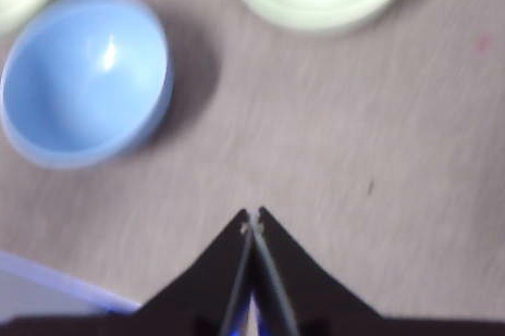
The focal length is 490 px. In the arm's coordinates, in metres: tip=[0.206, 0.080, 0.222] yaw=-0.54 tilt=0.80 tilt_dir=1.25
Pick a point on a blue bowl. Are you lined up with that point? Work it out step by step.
Blue bowl: at (84, 74)
Where the gripper would land, going straight down: (321, 289)
Offset right in the image ≈ -0.193 m
Offset up in the image ≈ 0.177 m
Image right, in the arm's axes = (cos(yaw), sin(yaw)) = (cos(-0.54), sin(-0.54)) = (0.858, -0.514)
Image up, in the arm's axes = (-sin(yaw), cos(yaw)) = (0.514, 0.858)
Move = offset right * image right + offset up * image up = -0.193 * (0.858, -0.514) + 0.177 * (0.514, 0.858) = (-0.075, 0.251) m
Target = tip + move = (0.206, 0.080) + (-0.075, 0.251) = (0.131, 0.331) m
Distance to move = sqrt((-0.075)^2 + 0.251^2) = 0.262 m
Lined up (within 0.02 m)? 0.262 >= 0.02, so no
